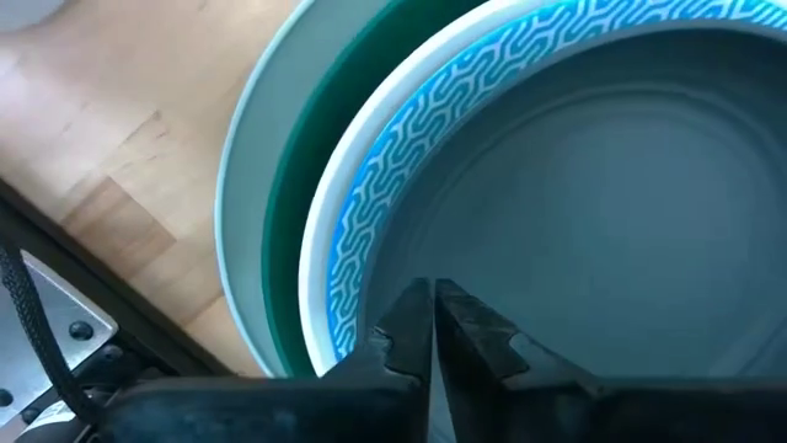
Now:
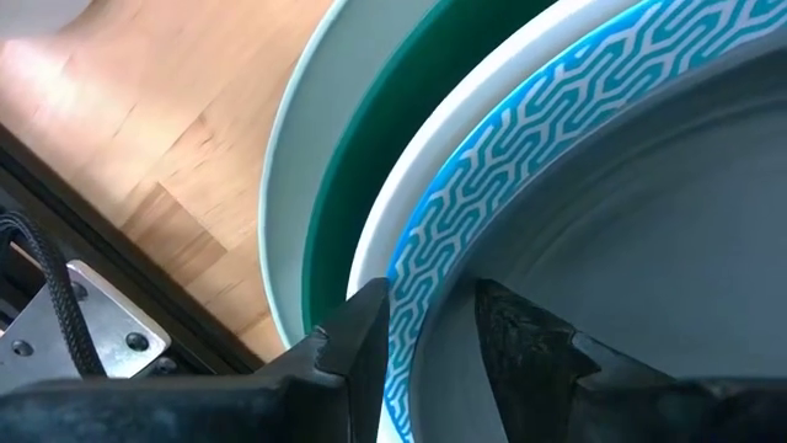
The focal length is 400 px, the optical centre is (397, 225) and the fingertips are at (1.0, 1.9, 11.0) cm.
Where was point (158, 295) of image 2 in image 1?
[102, 287]
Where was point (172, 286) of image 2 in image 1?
[115, 279]
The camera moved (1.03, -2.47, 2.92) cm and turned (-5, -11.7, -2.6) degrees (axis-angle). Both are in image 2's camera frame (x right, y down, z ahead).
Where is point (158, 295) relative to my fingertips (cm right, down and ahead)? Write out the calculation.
Match in image 1: (102, 287)
Lens distortion: small
Without the rotation = (102, 287) rotated by (5, 11.7, 2.6) degrees = (213, 236)
Parallax in y = 236 - 295 = -59 px
Pixels from centre = 236 - 225 = 11 px
Depth = (focal length · move down - pixels from centre · move ahead) / parallax = (400 · (-2.47) - 11 · 2.92) / (-59) = (-988 - 32.12) / (-59) = -1020.12 / (-59) = 17.3 cm
Right of the camera ≈ -10.5 cm
Down from the camera ≈ 3.1 cm
Offset = (right, down, depth) - fingertips = (-10.5, 3.1, 17.3) - (1.0, 1.9, 11.0) = (-11.5, 1.2, 6.3) cm
Between the fingers? no
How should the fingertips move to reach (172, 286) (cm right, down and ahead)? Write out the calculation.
Match in image 1: (115, 279)
Lens distortion: small
Without the rotation = (115, 279) rotated by (5, 11.7, 2.6) degrees = (223, 230)
Parallax in y = 230 - 286 = -56 px
Pixels from centre = 230 - 225 = 5 px
Depth = (focal length · move down - pixels from centre · move ahead) / parallax = (400 · (-2.47) - 5 · 2.92) / (-56) = (-988 - 14.6) / (-56) = -1002.6 / (-56) = 17.9 cm
Right of the camera = (x - centre x) · depth / focal length = (172 - 397) · 17.9 / 400 = -10.1 cm
Down from the camera = (y - centre y) · depth / focal length = (286 - 225) · 17.9 / 400 = 2.7 cm
Offset = (right, down, depth) - fingertips = (-10.1, 2.7, 17.9) - (1.0, 1.9, 11.0) = (-11.1, 0.8, 6.9) cm
Between the fingers? no
